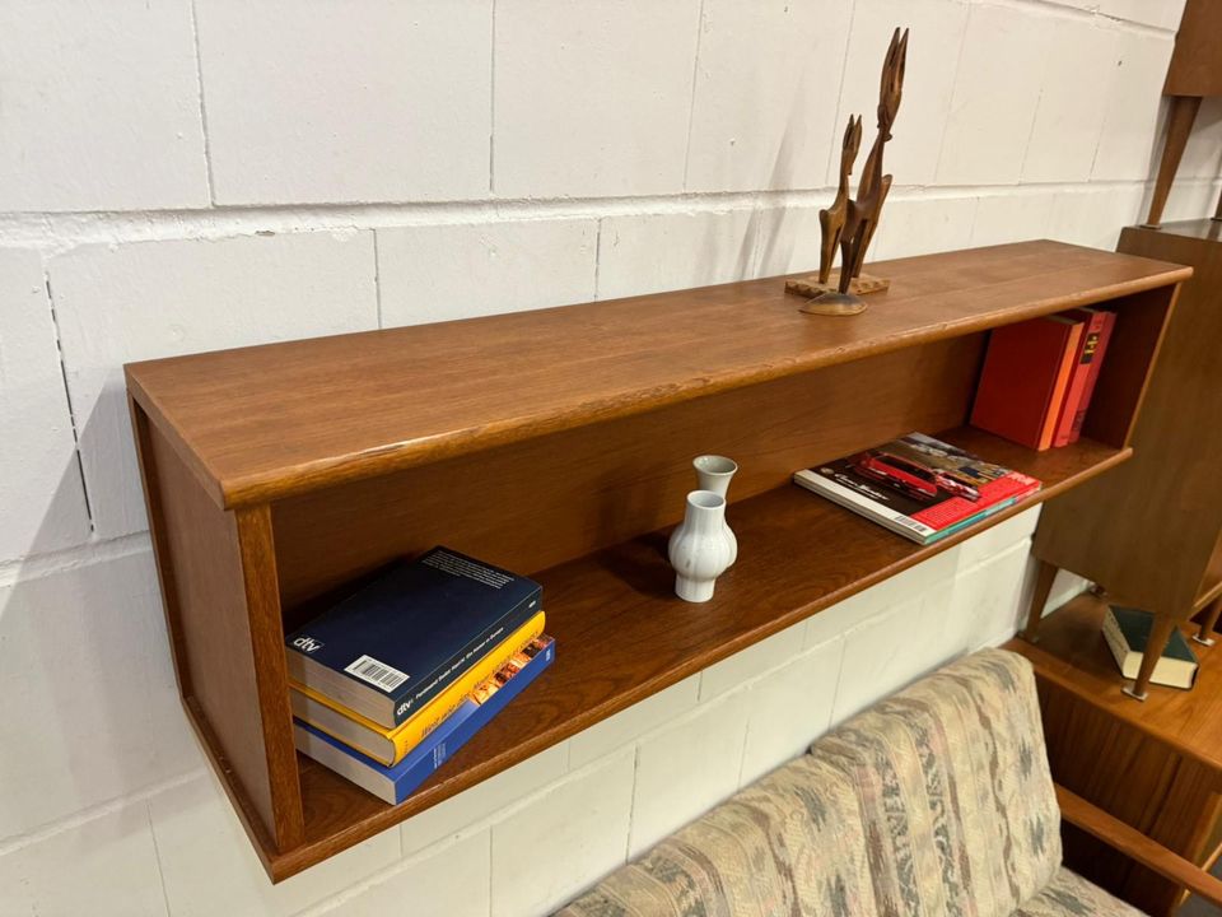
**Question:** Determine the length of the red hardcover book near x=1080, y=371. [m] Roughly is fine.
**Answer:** Somewhere around 0.18m.

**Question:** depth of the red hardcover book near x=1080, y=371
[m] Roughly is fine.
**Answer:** Depth: 1.54m.

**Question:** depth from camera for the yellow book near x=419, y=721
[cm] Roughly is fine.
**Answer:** About 88cm from the camera.

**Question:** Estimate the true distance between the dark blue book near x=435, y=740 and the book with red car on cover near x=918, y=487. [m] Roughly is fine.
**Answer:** Straight line: 0.71m.

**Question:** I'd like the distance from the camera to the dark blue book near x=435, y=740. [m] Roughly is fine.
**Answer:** About 0.90m.

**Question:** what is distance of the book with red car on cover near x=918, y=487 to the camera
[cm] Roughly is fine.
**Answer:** Looks like 138cm.

